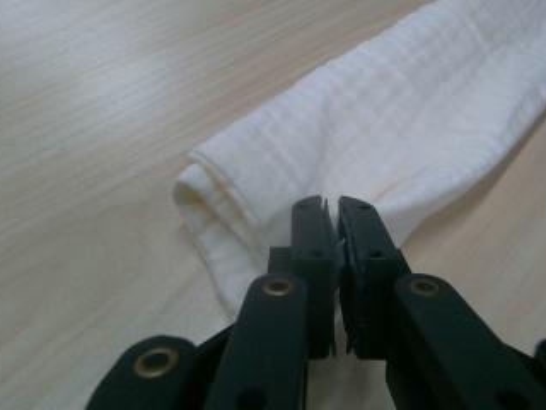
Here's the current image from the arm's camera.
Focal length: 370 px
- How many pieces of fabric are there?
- Just one.
- Looking at this photo, what's the depth of the cloth at pixel column 412, row 128 in cm? Roughly is fine.
- 14 centimetres
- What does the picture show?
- A black robotic gripper is positioned over a folded white cloth on a light wood-grain surface.
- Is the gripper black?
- Yes, it's black.
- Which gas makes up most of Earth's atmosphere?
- Nitrogen.
